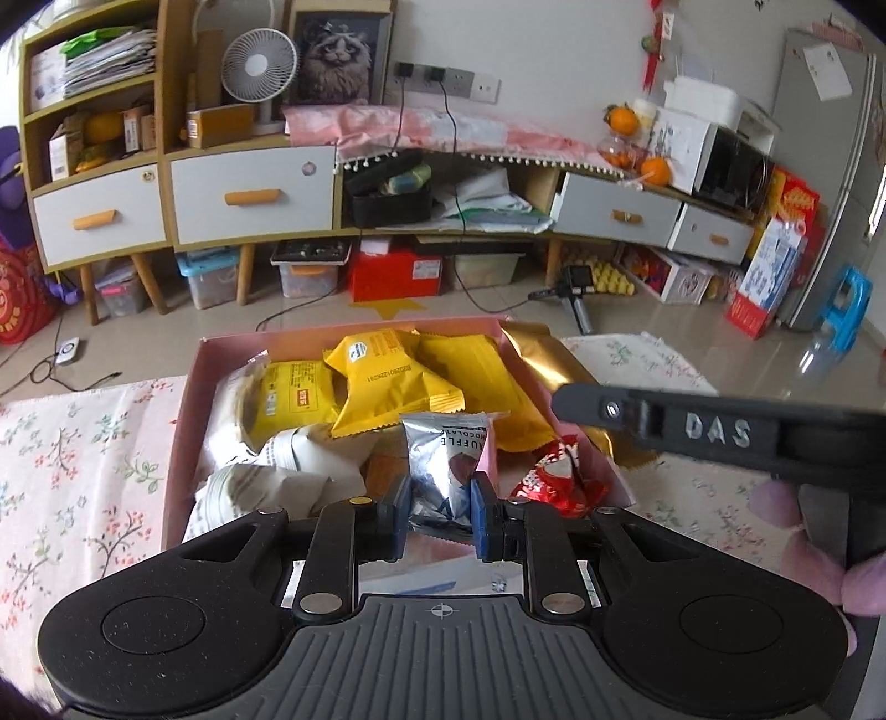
Operator: If you counted objects on each side of the photo's vertical midline, which side's count, right or left, would leave out the fan?
Robot: right
Operator: From the camera's angle, does the fan head right if it's pushed away from the red wrapper?
Robot: no
Operator: In the picture, is moving to the pink snack box at <186, 399> from the centre a move away from or towards the right edge?
Robot: away from
Operator: Pushing a blind up over this picture from the bottom, which disappears first: the fan or the red wrapper?
Robot: the red wrapper
